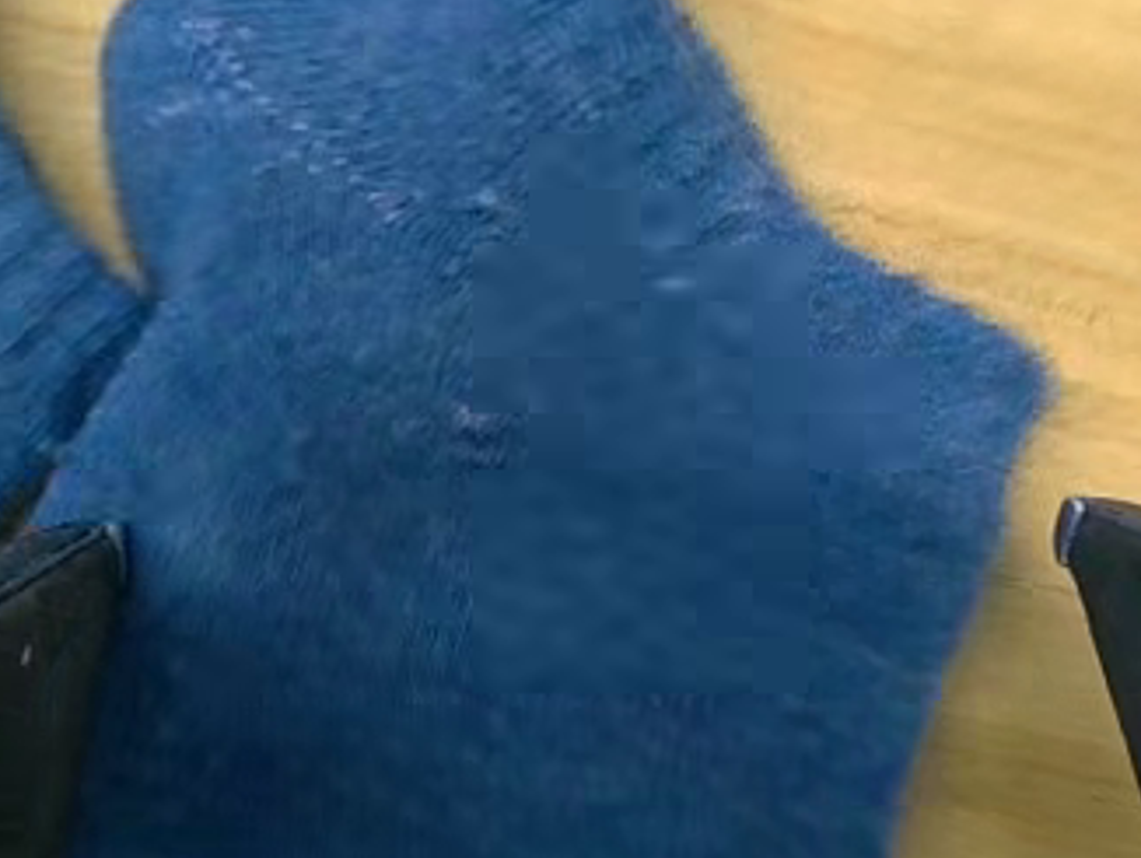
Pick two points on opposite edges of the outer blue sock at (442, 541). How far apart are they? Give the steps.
Real span ≈ 7.4 cm
Edges: (47, 501), (970, 595)
Apparent span = √((970 - 47)² + (595 - 501)²) = 928 px
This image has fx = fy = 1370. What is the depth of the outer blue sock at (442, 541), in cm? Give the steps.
Depth = focal length · real span / apparent span = 1370 · 7.4 / 928 = 10.9 cm
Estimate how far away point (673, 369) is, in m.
0.114
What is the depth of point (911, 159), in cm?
13.6
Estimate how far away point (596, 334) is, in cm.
11.4
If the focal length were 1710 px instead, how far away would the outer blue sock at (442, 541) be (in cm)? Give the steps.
Depth = focal length · real span / apparent span = 1710 · 7.4 / 928 = 13.6 cm
